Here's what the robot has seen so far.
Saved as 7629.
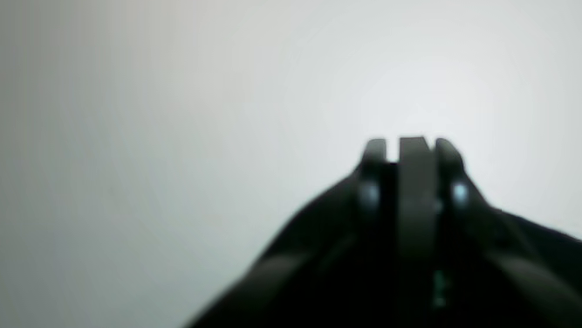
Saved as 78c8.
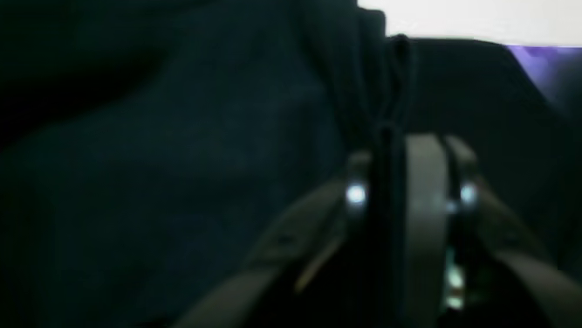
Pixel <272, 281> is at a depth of 76 millimetres.
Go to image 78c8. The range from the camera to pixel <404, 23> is 224 millimetres.
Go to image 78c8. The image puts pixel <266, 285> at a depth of 75 millimetres.
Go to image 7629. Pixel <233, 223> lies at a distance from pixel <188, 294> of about 30 millimetres.
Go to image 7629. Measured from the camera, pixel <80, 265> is 198 millimetres away.
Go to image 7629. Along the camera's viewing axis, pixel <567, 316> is 61 millimetres out.
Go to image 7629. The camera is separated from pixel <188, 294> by 185 millimetres.
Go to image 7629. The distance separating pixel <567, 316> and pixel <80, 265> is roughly 180 millimetres.
